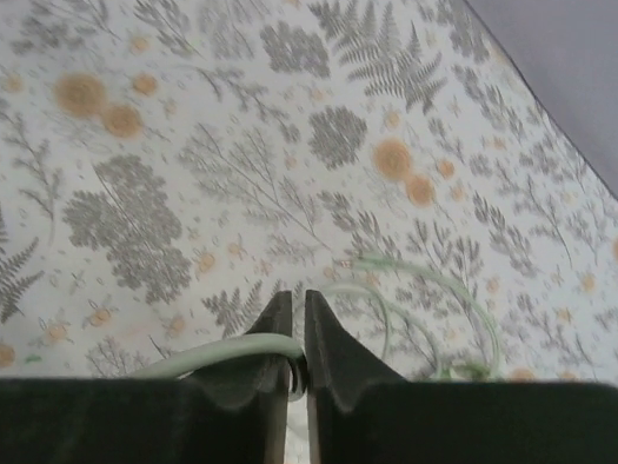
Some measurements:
* **distance camera to point <351, 369>:** 84 mm.
* **camera depth of point <13, 6>:** 389 mm.
* **camera-nearest of point <185, 442> and point <64, 108>:** Point <185, 442>.
* **point <106, 51> depth:** 403 mm.
* **depth to point <17, 51>:** 385 mm.
* **camera-to-point <573, 244> distance:** 494 mm.
* **d(point <351, 369>, point <573, 244>):** 495 mm.
